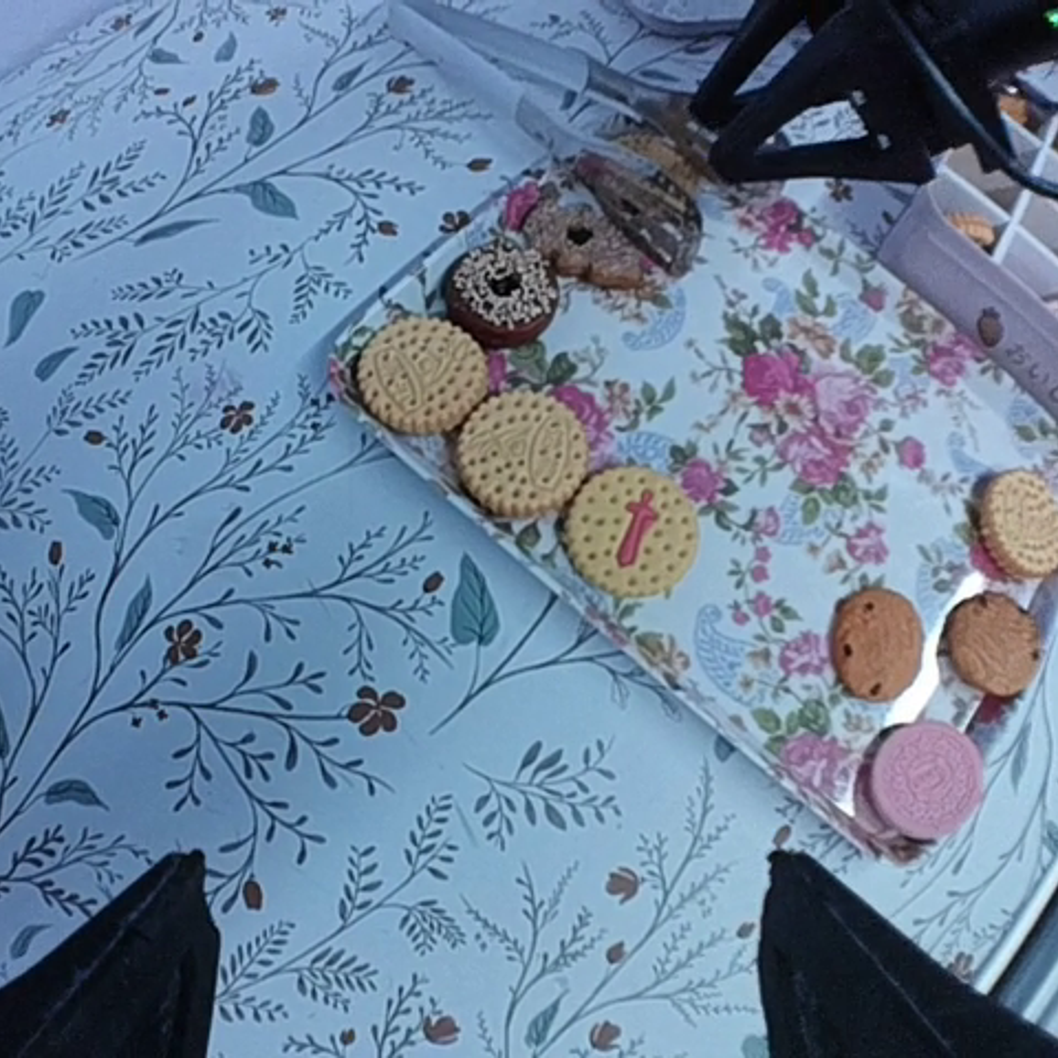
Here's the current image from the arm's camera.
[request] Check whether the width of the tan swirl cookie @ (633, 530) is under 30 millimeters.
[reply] no
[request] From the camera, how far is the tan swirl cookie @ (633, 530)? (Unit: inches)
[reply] 10.3 inches
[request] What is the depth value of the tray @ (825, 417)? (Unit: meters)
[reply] 0.285 meters
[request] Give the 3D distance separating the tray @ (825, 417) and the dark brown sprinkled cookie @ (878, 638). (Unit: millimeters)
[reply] 92 millimeters
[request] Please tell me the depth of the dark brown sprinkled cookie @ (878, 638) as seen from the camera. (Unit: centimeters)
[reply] 25.2 centimeters
